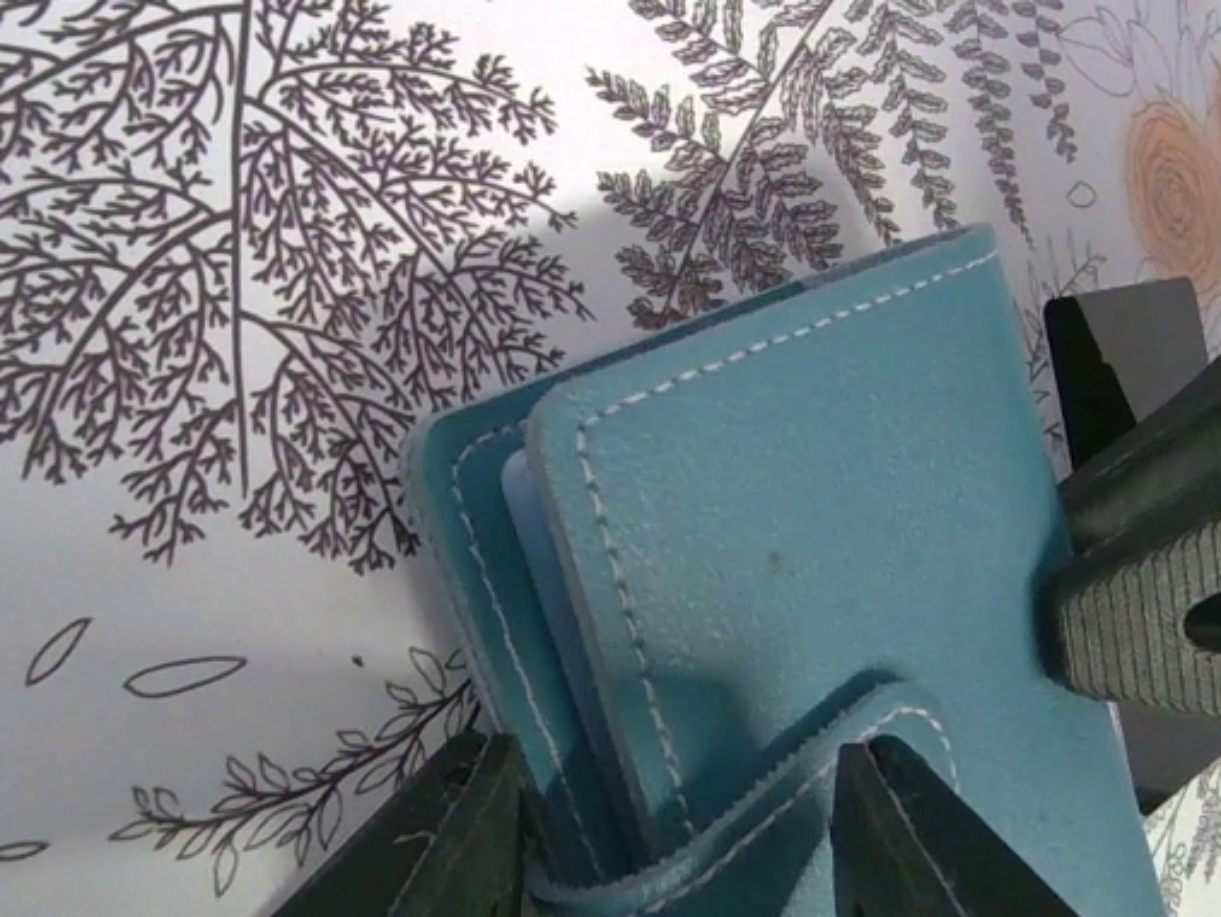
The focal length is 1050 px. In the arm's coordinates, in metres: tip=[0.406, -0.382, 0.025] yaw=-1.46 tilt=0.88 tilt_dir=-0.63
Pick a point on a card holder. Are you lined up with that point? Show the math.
Card holder: pixel (787, 491)
Spot straight below the gripper: (681, 792)
Error right in the image ≈ 0.009 m
Error up in the image ≈ 0.027 m
Image right, in the arm's axes = (cos(yaw), sin(yaw)) = (cos(-1.46), sin(-1.46)) = (0.111, -0.994)
Image up, in the arm's axes = (-sin(yaw), cos(yaw)) = (0.994, 0.111)
Move = error right × image right + error up × image up = 0.009 × (0.111, -0.994) + 0.027 × (0.994, 0.111) = (0.028, -0.006) m
Goal = tip + move = (0.406, -0.382) + (0.028, -0.006) = (0.434, -0.388) m
Length of the move = √(0.028² + (-0.006)²) = 0.029 m
Lined up (within 0.02 m)? 0.029 ≥ 0.02, so no
